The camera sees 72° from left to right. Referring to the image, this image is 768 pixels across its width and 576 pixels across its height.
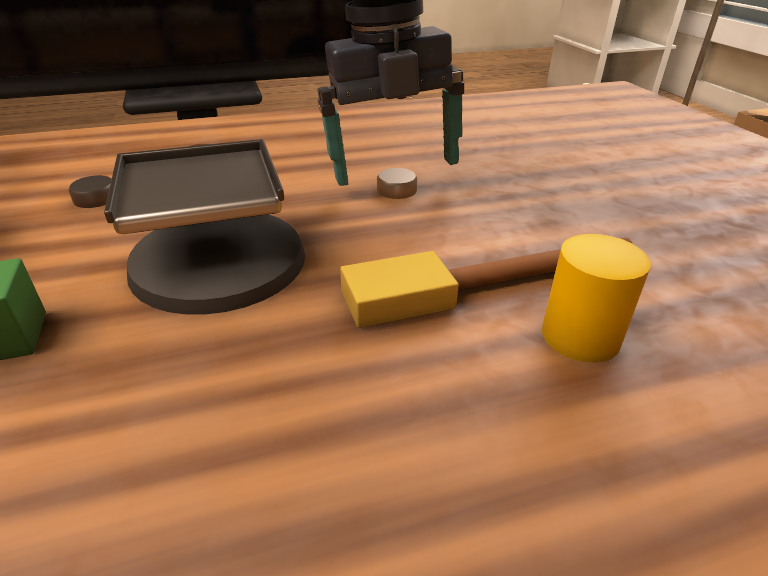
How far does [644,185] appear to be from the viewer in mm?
599

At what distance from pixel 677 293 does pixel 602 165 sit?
0.855ft

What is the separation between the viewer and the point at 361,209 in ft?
1.787

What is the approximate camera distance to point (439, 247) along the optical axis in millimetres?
487

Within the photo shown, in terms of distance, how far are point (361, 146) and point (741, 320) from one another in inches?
18.11

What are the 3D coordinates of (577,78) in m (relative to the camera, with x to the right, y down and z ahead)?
(1.186, -1.284, 3.253)

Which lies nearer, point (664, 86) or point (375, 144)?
point (375, 144)

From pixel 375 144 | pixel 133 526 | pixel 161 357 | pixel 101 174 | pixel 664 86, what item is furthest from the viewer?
pixel 664 86

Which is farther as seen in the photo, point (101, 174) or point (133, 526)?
point (101, 174)

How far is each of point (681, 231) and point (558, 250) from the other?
15.7cm

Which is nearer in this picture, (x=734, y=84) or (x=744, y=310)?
(x=744, y=310)

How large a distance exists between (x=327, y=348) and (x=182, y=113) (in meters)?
1.329

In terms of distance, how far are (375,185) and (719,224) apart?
352 mm

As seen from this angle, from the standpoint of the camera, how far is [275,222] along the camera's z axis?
48.8 cm

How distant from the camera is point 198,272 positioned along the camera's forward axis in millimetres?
418

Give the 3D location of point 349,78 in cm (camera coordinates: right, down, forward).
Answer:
(-3.1, -18.9, 47.9)

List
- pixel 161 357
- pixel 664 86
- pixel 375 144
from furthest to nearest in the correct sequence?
pixel 664 86
pixel 375 144
pixel 161 357

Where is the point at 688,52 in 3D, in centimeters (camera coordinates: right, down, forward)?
(187.7, -145.1, 327.1)

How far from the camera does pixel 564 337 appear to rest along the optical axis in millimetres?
365

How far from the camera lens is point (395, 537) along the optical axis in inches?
10.42

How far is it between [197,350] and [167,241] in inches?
5.12

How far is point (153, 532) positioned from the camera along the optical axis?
26.5 centimetres

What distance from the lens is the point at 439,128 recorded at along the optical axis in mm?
741
